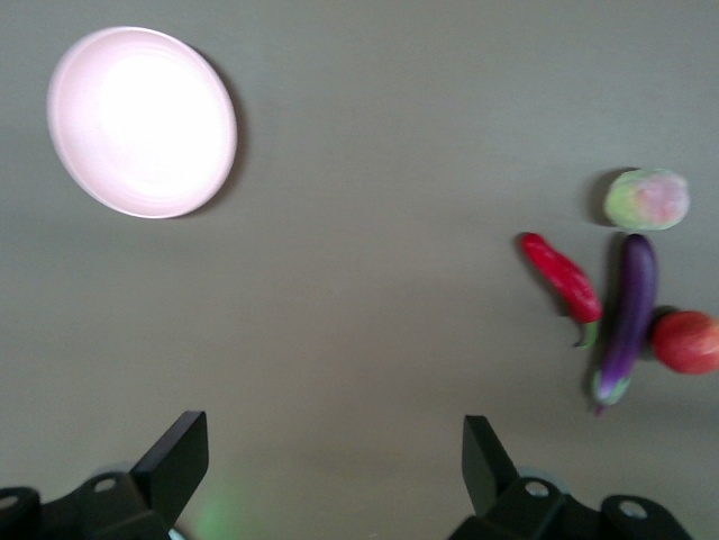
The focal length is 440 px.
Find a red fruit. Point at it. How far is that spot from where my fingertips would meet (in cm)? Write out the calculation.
Where the fingertips would meet: at (335, 439), depth ~ 16.4 cm
Red fruit: at (685, 336), depth ~ 50.2 cm
Ahead = object depth - fingertip depth = 50.2 - 16.4 = 33.8 cm
Right of the fingertips ~ 38.6 cm
Down from the fingertips ~ 1.0 cm
Total distance = sqrt(ahead**2 + right**2 + down**2) = sqrt(33.8**2 + 38.6**2 + 1.0**2) = 51.3 cm
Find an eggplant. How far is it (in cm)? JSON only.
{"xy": [637, 272], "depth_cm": 50.8}
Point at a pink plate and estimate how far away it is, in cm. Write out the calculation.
Location: (140, 115)
Opposite edges: (142, 28), (142, 216)
Size in pixels = 216 - 28 = 188 px
Real size ~ 19.6 cm
Depth = focal length * real size / size in pixels = 440 * 19.6 / 188 = 45.9 cm
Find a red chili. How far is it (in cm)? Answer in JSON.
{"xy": [567, 278], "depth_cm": 50.8}
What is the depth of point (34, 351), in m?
0.570
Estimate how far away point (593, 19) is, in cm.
46.3
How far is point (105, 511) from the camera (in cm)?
9.4
